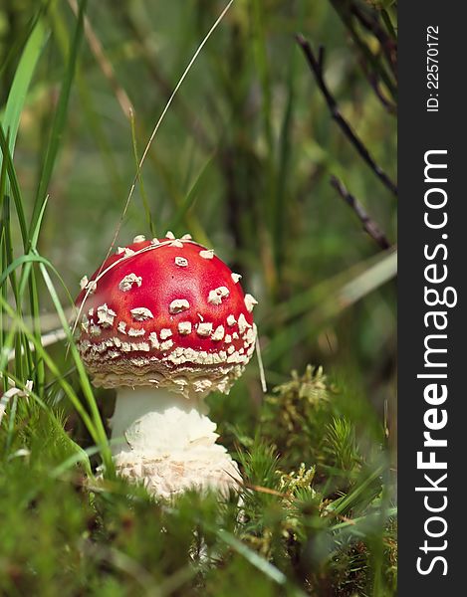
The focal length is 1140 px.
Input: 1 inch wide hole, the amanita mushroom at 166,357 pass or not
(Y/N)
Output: N.
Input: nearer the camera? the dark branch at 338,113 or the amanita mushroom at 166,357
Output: The amanita mushroom.
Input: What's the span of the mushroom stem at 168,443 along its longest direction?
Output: About 2.1 inches.
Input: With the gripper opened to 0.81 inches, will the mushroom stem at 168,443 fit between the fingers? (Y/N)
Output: N.
